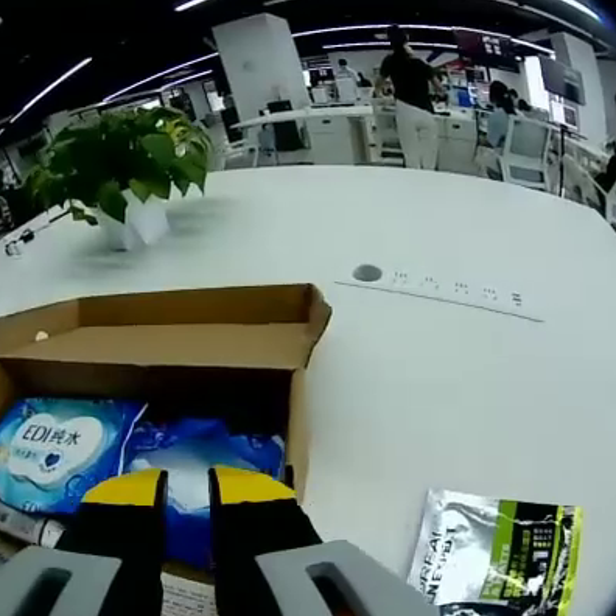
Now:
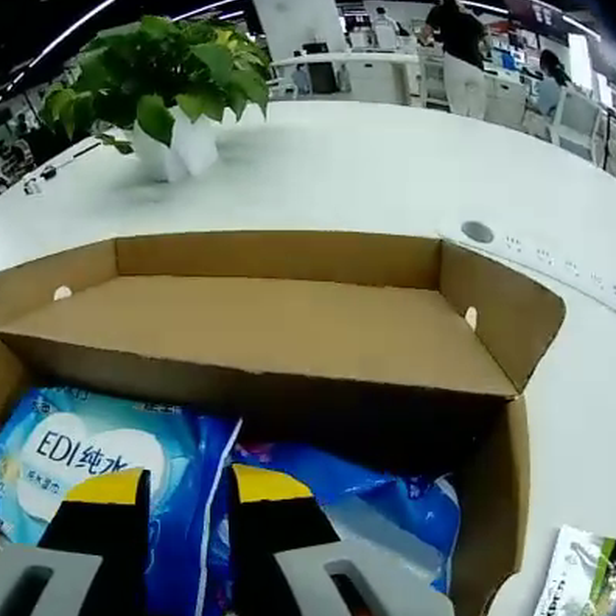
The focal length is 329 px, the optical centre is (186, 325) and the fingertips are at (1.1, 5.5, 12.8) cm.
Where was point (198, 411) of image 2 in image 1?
[122, 400]
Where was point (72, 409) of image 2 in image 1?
[46, 410]
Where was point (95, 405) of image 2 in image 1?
[62, 405]
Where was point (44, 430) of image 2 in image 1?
[27, 425]
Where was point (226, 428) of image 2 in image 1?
[139, 410]
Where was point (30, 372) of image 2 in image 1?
[18, 389]
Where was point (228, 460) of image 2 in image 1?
[139, 427]
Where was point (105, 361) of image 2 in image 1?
[68, 371]
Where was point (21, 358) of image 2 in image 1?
[12, 378]
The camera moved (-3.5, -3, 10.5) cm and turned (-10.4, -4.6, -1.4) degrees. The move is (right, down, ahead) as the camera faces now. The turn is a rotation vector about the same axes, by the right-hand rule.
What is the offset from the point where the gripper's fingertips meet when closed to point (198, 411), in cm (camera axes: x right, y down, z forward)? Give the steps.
Same point in image 1: (122, 400)
Lens distortion: small
Corrected for the turn = (122, 400) rotated by (10.4, 4.6, 1.4) degrees = (149, 337)
Shift in y = 337 - 411 = -74 px
Pixels from centre = 337 - 325 = 12 px
Depth = (focal length * move down - pixels from centre * move ahead) / shift = (329 * (-3) - 12 * 10.5) / (-74) = (-987 - 126) / (-74) = -1113 / (-74) = 15.0 cm
Right of the camera = (x - centre x) * depth / focal length = (198 - 186) * 15.0 / 329 = 0.5 cm
Down from the camera = (y - centre y) * depth / focal length = (411 - 325) * 15.0 / 329 = 3.9 cm
From the fingertips = (right, down, depth) - fingertips = (0.5, 3.9, 15.0) - (1.1, 5.5, 12.8) = (-0.6, -1.6, 2.2) cm
Between the fingers? no
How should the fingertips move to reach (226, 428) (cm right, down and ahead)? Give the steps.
Same point in image 1: (139, 410)
Lens distortion: small
Corrected for the turn = (139, 410) rotated by (10.4, 4.6, 1.4) degrees = (165, 347)
Shift in y = 347 - 428 = -81 px
Pixels from centre = 347 - 325 = 22 px
Depth = (focal length * move down - pixels from centre * move ahead) / shift = (329 * (-3) - 22 * 10.5) / (-81) = (-987 - 231) / (-81) = -1218 / (-81) = 15.0 cm
Right of the camera: about 1.9 cm
Down from the camera: about 4.9 cm
From the fingertips = (right, down, depth) - fingertips = (1.9, 4.9, 15.0) - (1.1, 5.5, 12.8) = (0.8, -0.6, 2.2) cm
Between the fingers? no
